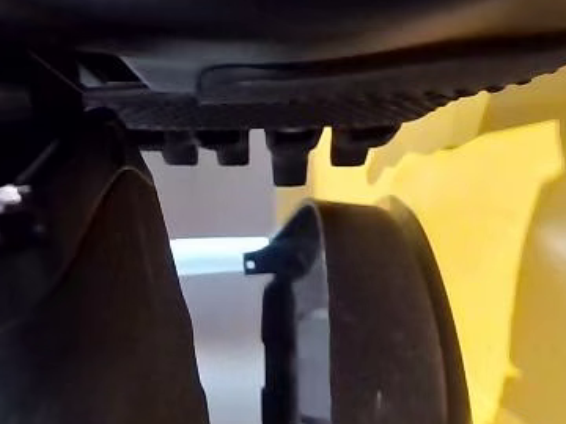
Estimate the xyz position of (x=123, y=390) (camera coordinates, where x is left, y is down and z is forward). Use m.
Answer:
(0.022, 0.024, 0.062)

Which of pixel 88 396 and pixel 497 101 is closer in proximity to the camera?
pixel 88 396

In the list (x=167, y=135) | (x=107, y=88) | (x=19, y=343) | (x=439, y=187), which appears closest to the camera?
(x=19, y=343)

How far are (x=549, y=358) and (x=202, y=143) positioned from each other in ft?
0.313

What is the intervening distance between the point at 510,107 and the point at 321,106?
0.078 meters

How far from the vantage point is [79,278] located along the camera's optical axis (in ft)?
0.175

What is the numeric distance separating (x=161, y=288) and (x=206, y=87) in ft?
0.107

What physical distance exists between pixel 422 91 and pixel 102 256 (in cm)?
5.2

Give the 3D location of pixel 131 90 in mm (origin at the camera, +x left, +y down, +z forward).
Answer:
(24, -20, 73)

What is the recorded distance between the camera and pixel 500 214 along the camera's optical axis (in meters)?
0.138

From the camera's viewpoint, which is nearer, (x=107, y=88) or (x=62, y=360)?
(x=62, y=360)

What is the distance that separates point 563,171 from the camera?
11.8 centimetres

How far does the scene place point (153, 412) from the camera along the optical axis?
7.0 centimetres

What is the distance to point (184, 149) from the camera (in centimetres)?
11.9

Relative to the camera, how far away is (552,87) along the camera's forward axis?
4.78 inches

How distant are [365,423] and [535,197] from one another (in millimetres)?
74

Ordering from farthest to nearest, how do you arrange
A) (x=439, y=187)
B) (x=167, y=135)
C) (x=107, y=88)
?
(x=439, y=187) > (x=167, y=135) > (x=107, y=88)

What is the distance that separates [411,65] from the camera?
65 mm

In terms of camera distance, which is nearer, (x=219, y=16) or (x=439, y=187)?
(x=219, y=16)

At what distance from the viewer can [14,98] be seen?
0.052 m

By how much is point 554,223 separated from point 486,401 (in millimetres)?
53

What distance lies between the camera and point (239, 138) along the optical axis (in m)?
0.115

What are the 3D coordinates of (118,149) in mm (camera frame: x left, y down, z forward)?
(24, -9, 67)
